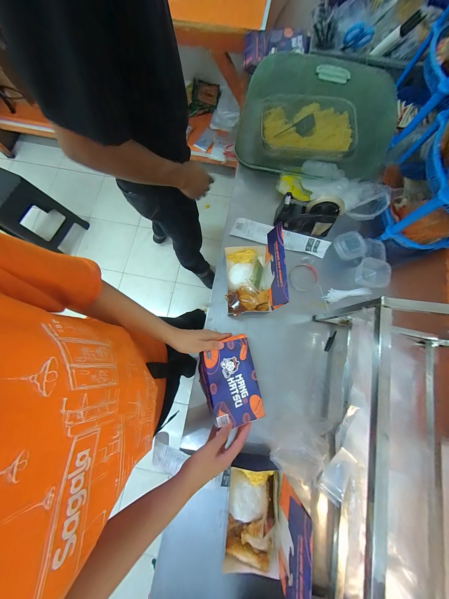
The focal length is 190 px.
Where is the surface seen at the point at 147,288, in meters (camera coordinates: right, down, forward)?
(-0.561, -0.080, 1.379)

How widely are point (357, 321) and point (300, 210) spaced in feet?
1.067

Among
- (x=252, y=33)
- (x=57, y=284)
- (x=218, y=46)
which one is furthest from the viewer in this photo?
(x=218, y=46)

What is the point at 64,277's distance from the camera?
0.255m

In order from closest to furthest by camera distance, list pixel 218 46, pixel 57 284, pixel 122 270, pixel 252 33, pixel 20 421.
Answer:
pixel 20 421
pixel 57 284
pixel 252 33
pixel 218 46
pixel 122 270

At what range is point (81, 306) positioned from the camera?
0.950 feet

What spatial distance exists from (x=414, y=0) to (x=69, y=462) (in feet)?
3.899

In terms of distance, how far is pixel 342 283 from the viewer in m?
0.609

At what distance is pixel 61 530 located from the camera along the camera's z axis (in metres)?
0.158

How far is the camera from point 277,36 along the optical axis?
63.7cm

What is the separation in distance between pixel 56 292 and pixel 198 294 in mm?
1117

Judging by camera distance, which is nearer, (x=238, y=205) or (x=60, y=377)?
(x=60, y=377)

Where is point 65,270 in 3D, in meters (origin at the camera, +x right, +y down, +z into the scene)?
(-0.217, -0.040, 0.259)

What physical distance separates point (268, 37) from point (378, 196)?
672 millimetres

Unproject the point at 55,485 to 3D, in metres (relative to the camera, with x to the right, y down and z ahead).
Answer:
(-0.143, 0.157, 0.160)

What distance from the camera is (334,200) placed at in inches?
18.66

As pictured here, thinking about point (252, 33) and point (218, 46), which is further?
point (218, 46)

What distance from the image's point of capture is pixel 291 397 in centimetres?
49.0

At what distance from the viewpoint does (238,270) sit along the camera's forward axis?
50.8cm

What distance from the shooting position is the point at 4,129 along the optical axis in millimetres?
1472

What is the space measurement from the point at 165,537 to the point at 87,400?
48.2cm

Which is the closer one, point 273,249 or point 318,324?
point 273,249

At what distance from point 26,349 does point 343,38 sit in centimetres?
104.2
